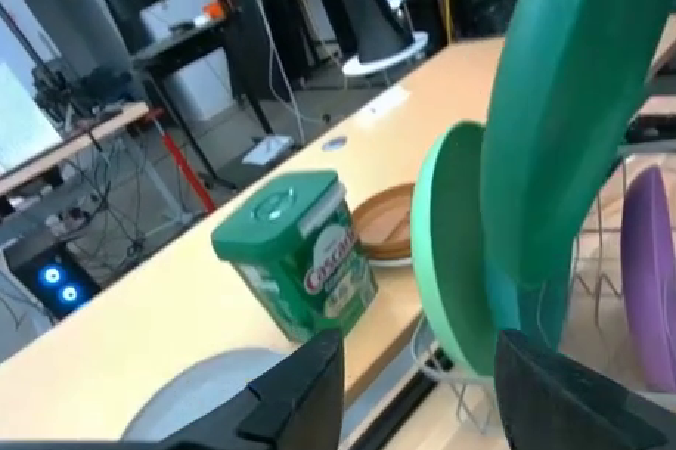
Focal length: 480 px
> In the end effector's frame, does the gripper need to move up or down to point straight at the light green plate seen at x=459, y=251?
down
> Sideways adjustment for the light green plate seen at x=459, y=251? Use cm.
right: 6.3 centimeters
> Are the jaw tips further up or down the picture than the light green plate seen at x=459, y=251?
down
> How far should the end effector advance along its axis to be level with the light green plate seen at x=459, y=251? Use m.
0.267 meters
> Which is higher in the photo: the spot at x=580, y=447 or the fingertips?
the fingertips
